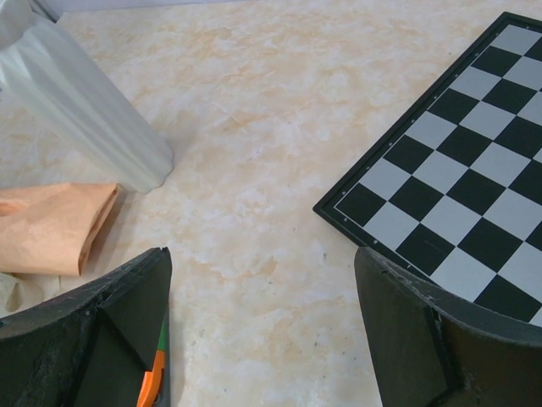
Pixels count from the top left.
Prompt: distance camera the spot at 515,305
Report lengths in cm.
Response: Approximately 27.4 centimetres.

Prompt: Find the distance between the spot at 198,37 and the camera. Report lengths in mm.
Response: Approximately 603 millimetres.

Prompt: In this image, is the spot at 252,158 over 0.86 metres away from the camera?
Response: No.

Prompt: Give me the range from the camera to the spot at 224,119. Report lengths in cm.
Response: Approximately 49.2 centimetres.

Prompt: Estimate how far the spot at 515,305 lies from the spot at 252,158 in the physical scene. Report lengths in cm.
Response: Approximately 29.9 centimetres.

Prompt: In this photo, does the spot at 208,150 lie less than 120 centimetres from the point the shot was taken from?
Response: Yes.

